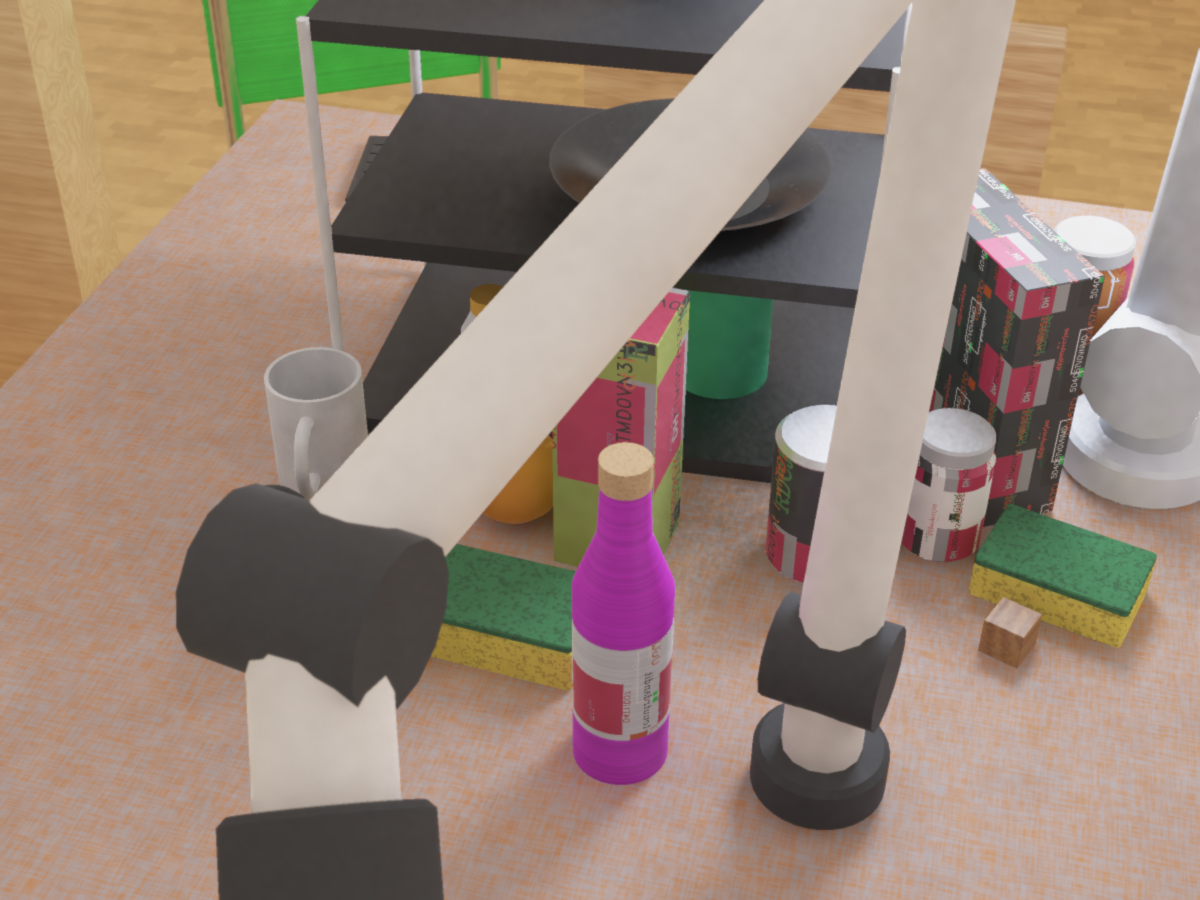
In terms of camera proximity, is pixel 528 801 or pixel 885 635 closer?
pixel 885 635

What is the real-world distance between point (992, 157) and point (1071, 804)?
7.159ft

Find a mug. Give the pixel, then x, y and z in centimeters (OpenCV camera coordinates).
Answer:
[316, 423], at (-20.4, -1.9, 119.7)

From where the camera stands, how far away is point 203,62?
385.6 cm

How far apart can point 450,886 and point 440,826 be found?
45mm

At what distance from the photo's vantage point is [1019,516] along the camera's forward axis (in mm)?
1178

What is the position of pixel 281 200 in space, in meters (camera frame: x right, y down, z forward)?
(-0.307, -0.241, 1.604)

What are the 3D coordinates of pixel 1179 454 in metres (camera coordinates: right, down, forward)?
(0.431, 0.003, 1.236)

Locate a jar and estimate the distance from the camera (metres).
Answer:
(950, 486), 1.142 metres

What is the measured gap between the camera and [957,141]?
2.681ft

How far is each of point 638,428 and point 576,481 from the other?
0.071 metres

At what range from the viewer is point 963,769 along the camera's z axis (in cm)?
103.6

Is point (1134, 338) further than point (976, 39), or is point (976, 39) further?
point (1134, 338)

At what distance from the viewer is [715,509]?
4.058 ft

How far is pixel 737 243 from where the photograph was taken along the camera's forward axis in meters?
1.195

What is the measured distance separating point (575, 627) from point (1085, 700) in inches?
13.99

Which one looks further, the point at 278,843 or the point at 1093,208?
the point at 1093,208

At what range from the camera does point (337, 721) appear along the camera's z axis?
0.535 m

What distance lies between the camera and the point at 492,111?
136.1 cm
